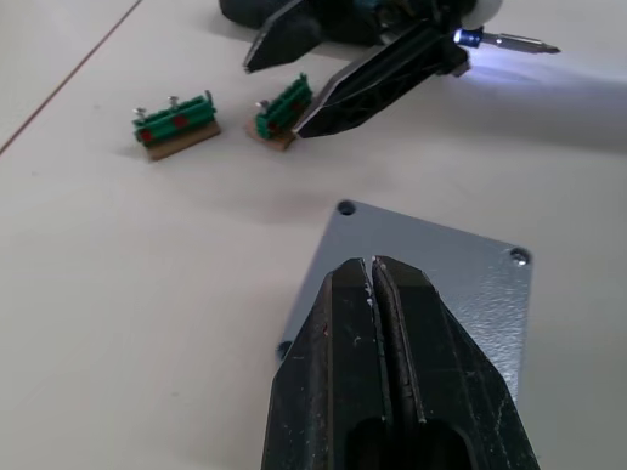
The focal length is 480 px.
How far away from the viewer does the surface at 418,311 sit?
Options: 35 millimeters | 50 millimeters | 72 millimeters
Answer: 72 millimeters
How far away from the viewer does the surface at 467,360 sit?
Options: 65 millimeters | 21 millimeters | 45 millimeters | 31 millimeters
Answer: 65 millimeters
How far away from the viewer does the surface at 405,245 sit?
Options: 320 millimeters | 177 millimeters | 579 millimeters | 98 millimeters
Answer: 177 millimeters
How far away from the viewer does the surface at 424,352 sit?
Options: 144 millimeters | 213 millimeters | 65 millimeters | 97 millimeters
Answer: 65 millimeters
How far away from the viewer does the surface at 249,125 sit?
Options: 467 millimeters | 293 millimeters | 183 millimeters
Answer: 293 millimeters
